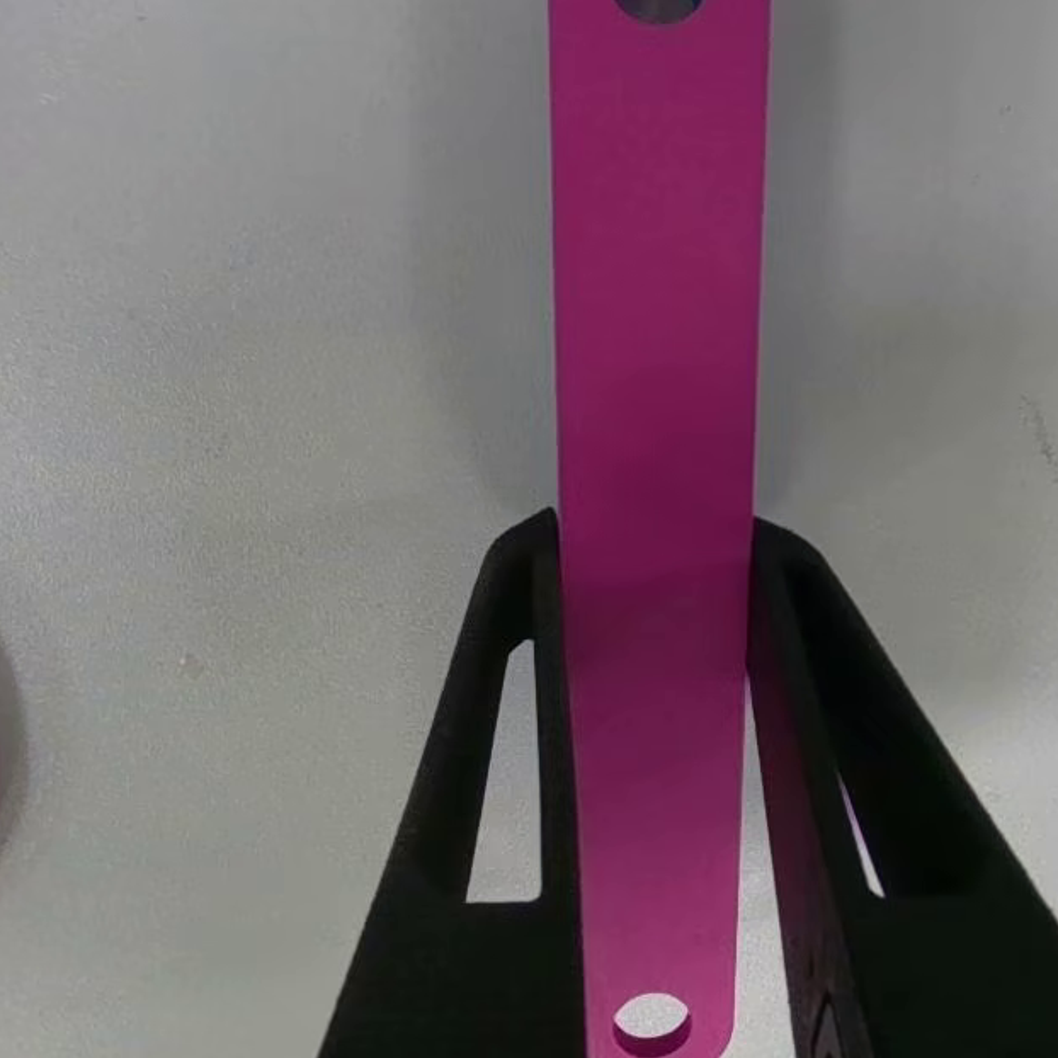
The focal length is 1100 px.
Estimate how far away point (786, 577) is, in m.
0.112
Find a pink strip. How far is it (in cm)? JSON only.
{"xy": [655, 84], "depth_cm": 9.5}
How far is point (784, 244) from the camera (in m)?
0.117
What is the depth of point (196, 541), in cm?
13.0
